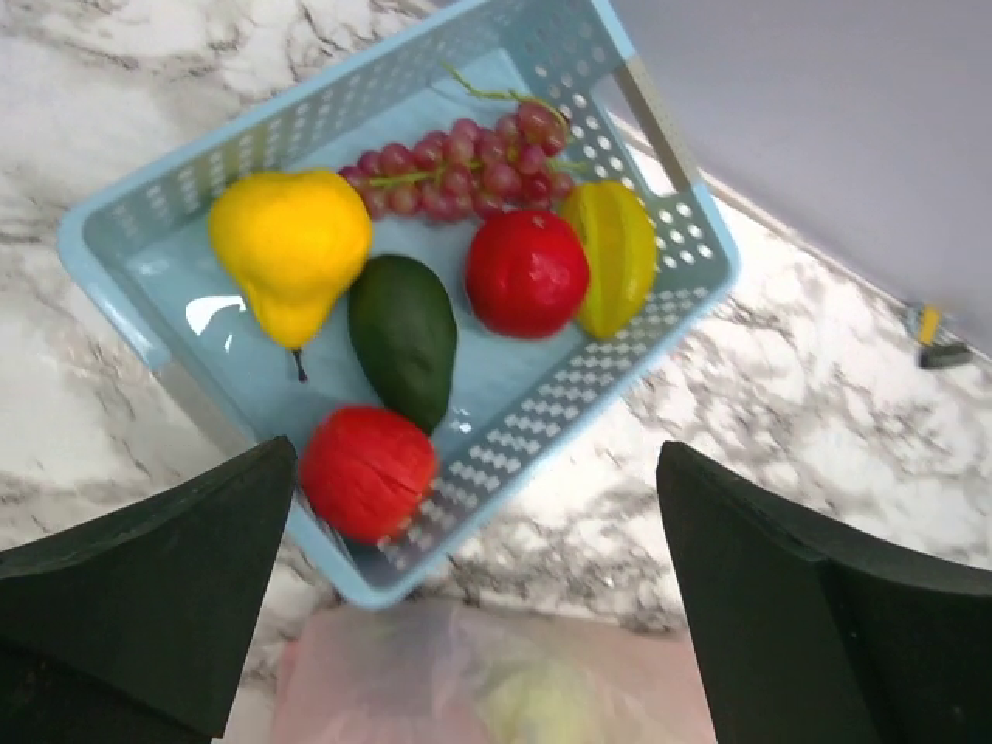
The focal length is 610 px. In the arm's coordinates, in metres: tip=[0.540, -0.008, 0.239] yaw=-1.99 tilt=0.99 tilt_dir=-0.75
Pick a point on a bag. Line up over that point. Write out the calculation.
Bag: at (419, 673)
Spot straight below the gripper: (342, 429)
Offset right in the picture ≈ 0.038 m
Offset up in the picture ≈ -0.123 m
Picture right, in the arm's axes = (cos(yaw), sin(yaw)) = (cos(-1.99), sin(-1.99)) = (-0.407, -0.913)
Picture up, in the arm's axes = (-sin(yaw), cos(yaw)) = (0.913, -0.407)
Move = offset right × picture right + offset up × picture up = 0.038 × (-0.407, -0.913) + (-0.123) × (0.913, -0.407) = (-0.128, 0.015) m
New position = tip + move = (0.540, -0.008) + (-0.128, 0.015) = (0.412, 0.007) m
Length of the move = √((-0.128)² + 0.015²) = 0.129 m
Lined up before moving (within 0.02 m)? 0.129 ≥ 0.02, so no
